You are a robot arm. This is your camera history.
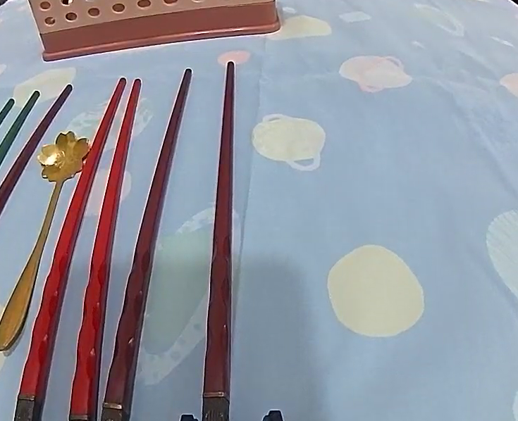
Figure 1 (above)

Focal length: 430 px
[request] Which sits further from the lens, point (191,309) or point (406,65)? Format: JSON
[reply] {"estimate": "point (406,65)"}
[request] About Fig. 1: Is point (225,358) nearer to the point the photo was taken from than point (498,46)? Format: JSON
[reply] {"estimate": true}
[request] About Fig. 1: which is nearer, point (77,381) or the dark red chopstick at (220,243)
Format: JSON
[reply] {"estimate": "point (77,381)"}
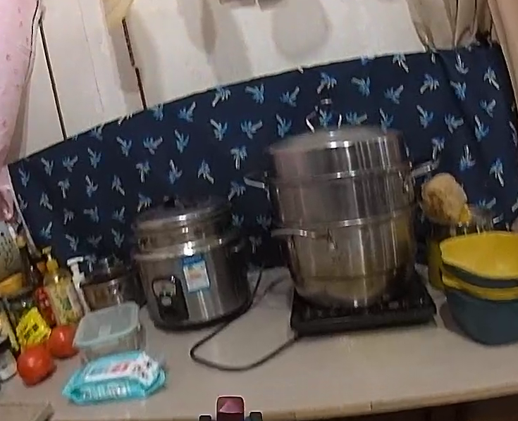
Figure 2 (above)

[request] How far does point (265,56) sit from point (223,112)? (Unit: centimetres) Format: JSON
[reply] {"estimate_cm": 22.9}
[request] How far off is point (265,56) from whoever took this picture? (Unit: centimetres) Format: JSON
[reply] {"estimate_cm": 118.7}
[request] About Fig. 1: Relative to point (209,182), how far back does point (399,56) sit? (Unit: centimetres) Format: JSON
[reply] {"estimate_cm": 8.0}
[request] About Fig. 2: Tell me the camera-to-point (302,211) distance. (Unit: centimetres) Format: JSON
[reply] {"estimate_cm": 79.3}
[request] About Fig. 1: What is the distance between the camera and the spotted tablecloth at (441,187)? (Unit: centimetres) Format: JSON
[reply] {"estimate_cm": 17.8}
